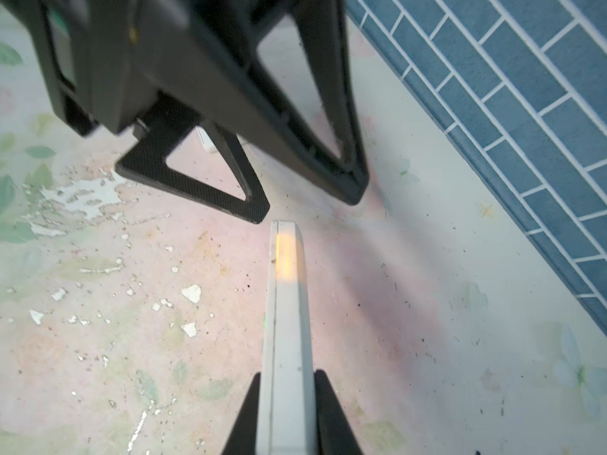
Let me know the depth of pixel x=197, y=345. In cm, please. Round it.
Approx. 26 centimetres

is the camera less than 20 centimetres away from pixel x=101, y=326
No

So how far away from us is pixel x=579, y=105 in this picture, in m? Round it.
Approx. 0.35 metres

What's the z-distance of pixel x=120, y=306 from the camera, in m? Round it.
Approx. 0.25 metres

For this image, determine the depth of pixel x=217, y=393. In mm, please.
Approx. 253 millimetres

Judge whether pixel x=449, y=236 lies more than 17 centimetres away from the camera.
Yes

